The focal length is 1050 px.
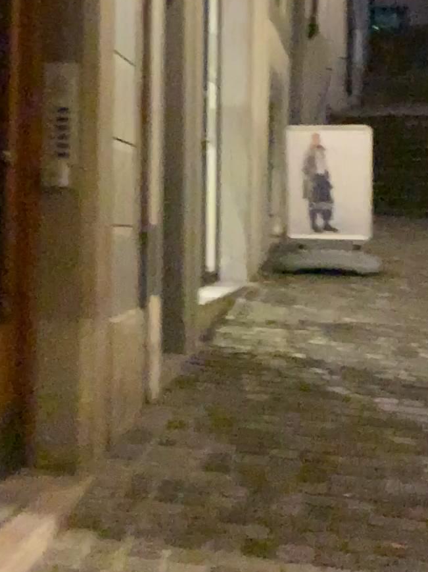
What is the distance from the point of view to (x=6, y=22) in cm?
324

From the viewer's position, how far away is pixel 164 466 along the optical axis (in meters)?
3.63

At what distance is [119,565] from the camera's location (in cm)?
286

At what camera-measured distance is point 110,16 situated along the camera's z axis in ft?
12.0

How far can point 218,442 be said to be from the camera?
393 centimetres

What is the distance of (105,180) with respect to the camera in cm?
370

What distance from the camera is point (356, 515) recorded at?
328cm

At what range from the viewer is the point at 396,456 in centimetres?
383

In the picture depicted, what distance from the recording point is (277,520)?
3.22 m
